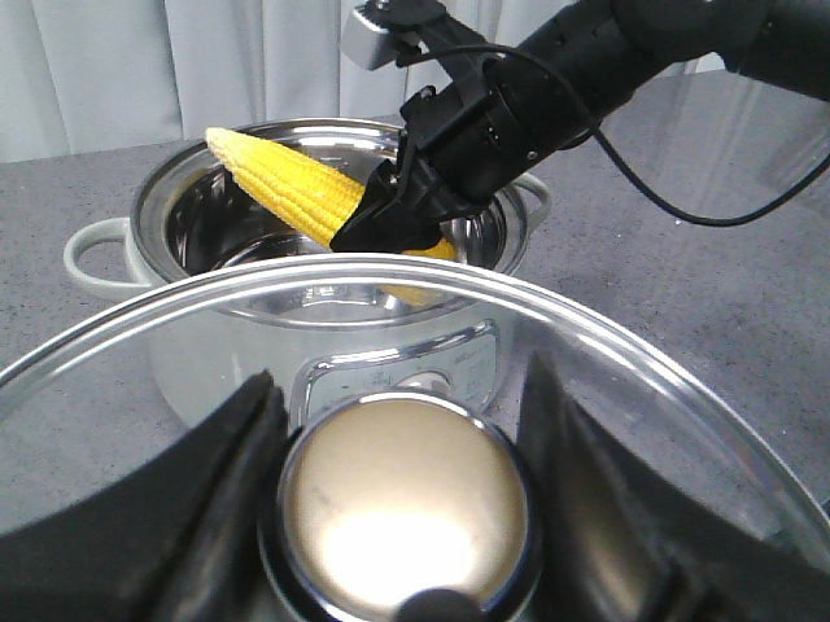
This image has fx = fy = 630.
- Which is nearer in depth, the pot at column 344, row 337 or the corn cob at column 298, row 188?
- the pot
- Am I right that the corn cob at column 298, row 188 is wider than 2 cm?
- yes
